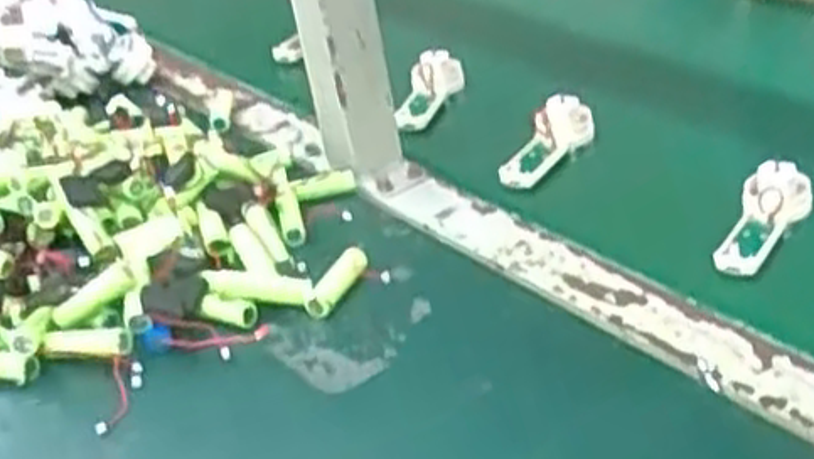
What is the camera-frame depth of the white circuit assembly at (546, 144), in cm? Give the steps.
Edge pixels: (585, 103), (506, 187)
True span across the view ~ 7.6 cm
Span in the image = sqrt((585 - 506)**2 + (187 - 103)**2) = 115 px
Focal length ~ 1120 px
Depth = focal length * true span / span in the image = 1120 * 7.6 / 115 = 74.0 cm
